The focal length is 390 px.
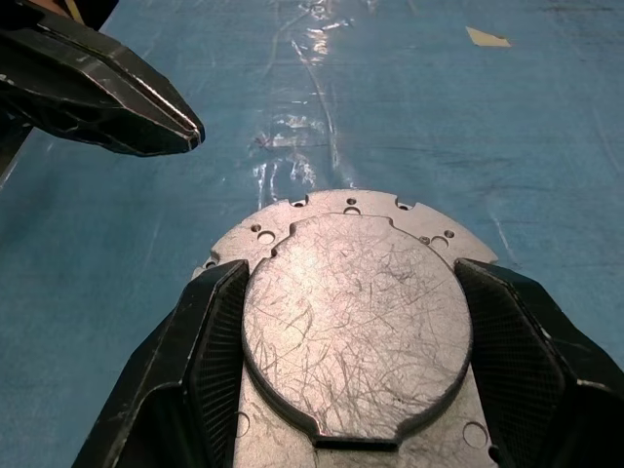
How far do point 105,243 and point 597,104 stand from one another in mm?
283

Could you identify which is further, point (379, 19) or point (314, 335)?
point (379, 19)

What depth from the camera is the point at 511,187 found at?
18.7cm

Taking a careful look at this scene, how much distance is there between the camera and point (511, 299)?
74 mm

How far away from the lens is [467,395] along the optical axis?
7.6 centimetres

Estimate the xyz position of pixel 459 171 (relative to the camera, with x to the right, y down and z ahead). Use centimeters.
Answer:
(7.8, -3.3, 19.4)

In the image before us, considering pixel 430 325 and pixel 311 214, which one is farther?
pixel 311 214

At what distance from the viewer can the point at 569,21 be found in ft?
0.954

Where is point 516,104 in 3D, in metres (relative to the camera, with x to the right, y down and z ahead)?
(0.126, -0.079, 0.229)

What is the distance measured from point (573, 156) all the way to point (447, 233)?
14.6 centimetres

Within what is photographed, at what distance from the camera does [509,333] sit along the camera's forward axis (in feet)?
0.239

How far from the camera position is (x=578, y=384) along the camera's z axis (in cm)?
5.7

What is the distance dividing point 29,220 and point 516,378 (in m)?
0.202

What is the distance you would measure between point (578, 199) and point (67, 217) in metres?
0.243

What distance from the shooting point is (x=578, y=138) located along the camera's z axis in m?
0.211

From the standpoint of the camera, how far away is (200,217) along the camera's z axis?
0.176 m

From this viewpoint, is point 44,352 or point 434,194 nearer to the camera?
point 44,352

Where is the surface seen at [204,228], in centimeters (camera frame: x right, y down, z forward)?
(-4.6, -0.3, 17.3)

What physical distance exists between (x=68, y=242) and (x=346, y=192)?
5.14 inches

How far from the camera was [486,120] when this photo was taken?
21.9 centimetres

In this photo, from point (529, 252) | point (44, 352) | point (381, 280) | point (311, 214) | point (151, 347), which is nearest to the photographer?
point (151, 347)

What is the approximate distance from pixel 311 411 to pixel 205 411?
0.019 metres

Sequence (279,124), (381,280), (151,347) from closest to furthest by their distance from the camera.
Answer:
(151,347)
(381,280)
(279,124)
